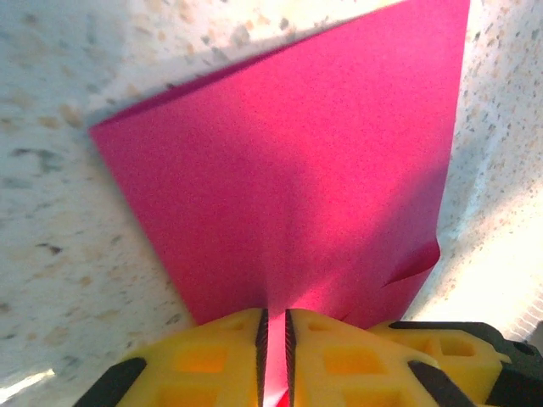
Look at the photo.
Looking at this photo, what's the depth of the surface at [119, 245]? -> 6.0 cm
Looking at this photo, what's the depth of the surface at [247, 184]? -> 7.0 cm
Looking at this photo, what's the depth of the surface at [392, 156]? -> 9.4 cm
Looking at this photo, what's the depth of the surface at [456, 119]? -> 10.4 cm
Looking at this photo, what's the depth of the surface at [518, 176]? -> 15.9 cm
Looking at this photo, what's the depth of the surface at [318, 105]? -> 7.1 cm
